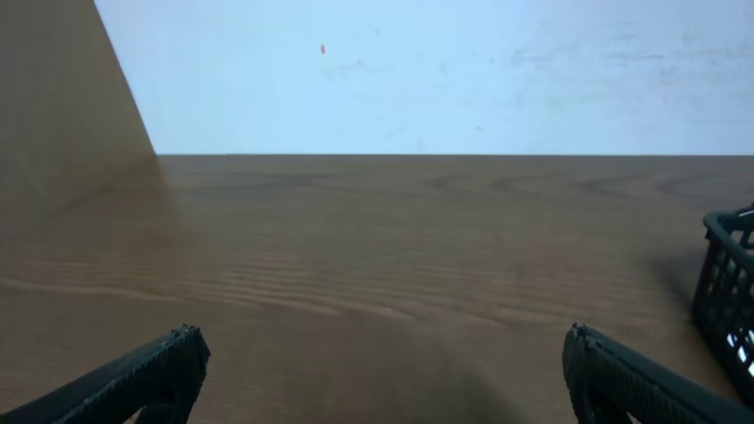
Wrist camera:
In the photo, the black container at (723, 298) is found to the right of the gripper.
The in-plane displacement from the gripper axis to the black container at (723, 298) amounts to 24cm right and 9cm down.
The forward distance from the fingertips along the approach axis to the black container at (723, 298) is 14cm.
